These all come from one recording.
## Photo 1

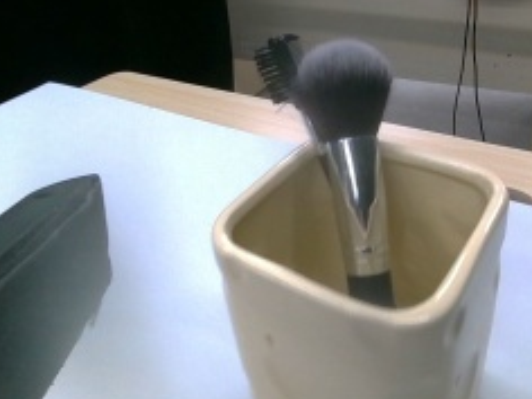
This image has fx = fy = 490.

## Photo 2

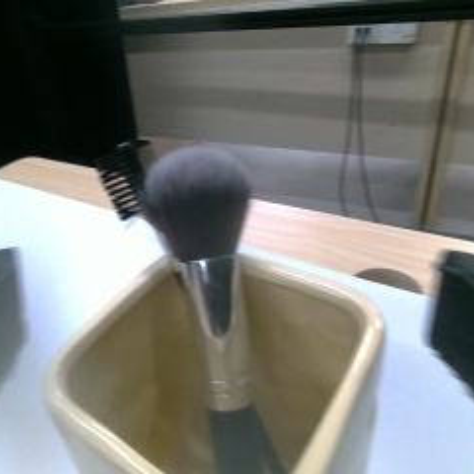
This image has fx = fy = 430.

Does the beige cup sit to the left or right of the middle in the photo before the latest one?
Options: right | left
right

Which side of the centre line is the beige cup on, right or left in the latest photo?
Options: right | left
left

